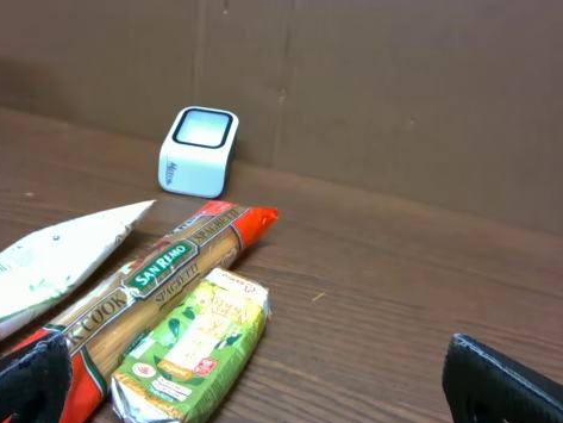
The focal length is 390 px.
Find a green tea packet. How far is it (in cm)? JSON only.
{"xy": [175, 377], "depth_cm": 24.4}
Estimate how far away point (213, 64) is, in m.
0.600
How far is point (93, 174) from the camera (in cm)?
54.5
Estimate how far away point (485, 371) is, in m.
0.078
